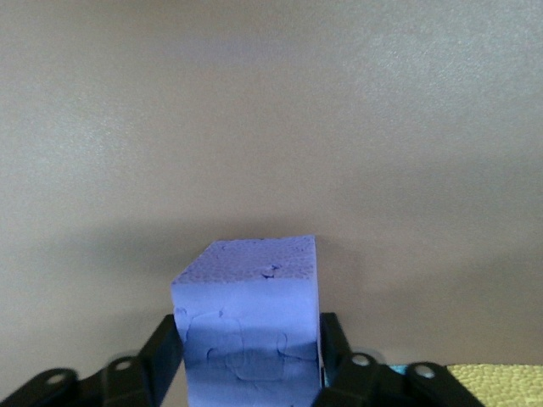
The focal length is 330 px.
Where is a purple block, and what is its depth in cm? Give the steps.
Pixel: (246, 300)
Edges: (178, 328), (317, 320)
Size in the image = √((317 − 178)² + (328 − 320)²) = 139 px
Actual size ≈ 5.9 cm
Distance from the camera = focal length × actual size / size in the image = 330 × 5.9 / 139 = 14.0 cm
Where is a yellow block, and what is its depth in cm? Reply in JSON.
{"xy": [498, 385], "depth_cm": 16.8}
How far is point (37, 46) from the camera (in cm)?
18.6
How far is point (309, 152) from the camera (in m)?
0.176
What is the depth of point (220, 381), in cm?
14.0
